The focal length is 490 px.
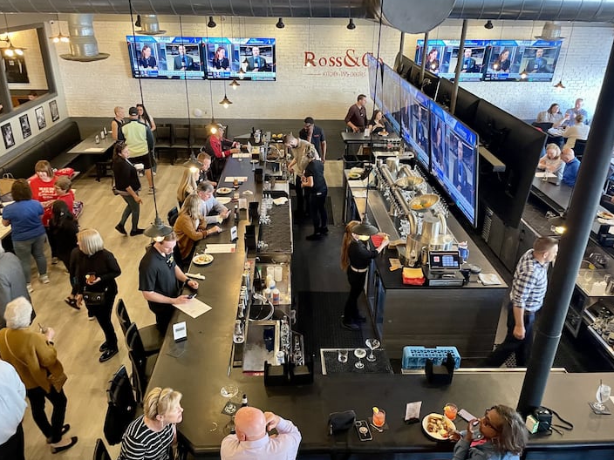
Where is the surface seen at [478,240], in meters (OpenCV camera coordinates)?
(2.91, 0.19, 8.36)

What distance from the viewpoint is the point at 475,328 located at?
5.48m

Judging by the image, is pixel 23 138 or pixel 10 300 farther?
pixel 23 138

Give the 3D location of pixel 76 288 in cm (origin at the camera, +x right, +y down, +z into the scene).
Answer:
(-237, 60, 504)

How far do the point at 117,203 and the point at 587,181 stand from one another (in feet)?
28.6

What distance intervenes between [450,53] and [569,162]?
5146 millimetres

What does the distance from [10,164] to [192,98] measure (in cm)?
450

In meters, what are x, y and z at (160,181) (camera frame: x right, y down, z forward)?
(-3.21, -1.06, 10.77)

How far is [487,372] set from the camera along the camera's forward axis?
3852 mm

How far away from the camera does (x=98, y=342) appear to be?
5644 mm

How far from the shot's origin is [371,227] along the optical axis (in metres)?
4.77

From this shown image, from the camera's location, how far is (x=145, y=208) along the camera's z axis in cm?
944

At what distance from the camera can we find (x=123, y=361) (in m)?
5.35

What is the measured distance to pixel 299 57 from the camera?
11.6 meters

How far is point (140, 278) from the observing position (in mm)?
4642

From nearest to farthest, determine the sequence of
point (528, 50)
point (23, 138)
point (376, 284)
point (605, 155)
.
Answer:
point (605, 155)
point (376, 284)
point (23, 138)
point (528, 50)

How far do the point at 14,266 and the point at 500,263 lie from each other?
6531 millimetres

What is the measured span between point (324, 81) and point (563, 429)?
995 cm

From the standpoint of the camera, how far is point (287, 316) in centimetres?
480

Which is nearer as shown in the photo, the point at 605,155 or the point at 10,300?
the point at 605,155

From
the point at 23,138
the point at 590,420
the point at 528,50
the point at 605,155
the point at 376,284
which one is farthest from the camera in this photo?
the point at 528,50

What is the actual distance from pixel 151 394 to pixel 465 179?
3491mm

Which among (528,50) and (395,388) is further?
(528,50)
